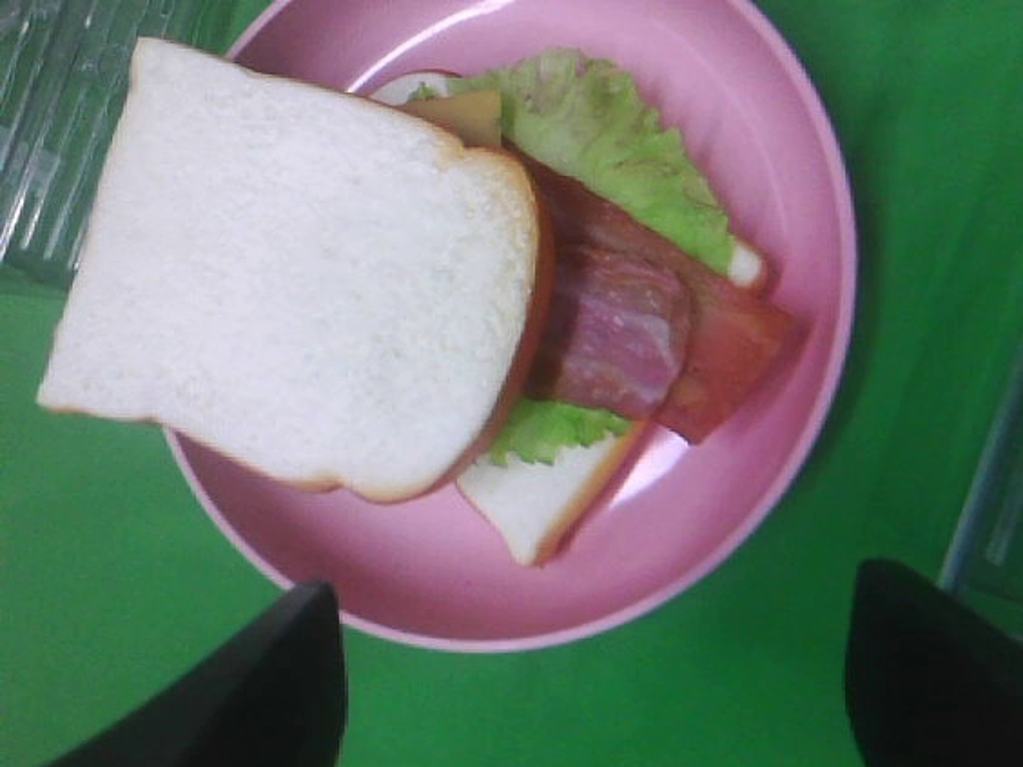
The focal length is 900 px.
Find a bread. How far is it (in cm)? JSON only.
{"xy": [309, 294], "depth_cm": 23.6}
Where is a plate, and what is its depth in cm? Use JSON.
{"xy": [421, 572], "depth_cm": 27.1}
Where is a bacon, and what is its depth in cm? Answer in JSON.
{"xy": [739, 330], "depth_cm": 23.6}
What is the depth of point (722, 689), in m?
0.26
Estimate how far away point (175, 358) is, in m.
0.24
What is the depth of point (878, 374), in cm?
25.5
